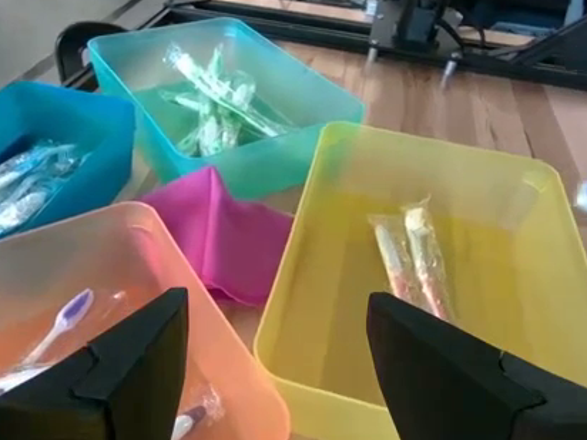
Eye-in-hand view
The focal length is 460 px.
* **distance, fingertips to the yellow bin at (x=522, y=285) (cm):** 32.6
* **finger alignment to the blue bin at (x=33, y=111) (cm):** left by 20.4, then up by 2.0
* **forward reach from the gripper tips to the blue bin at (x=33, y=111) (cm):** 35.1
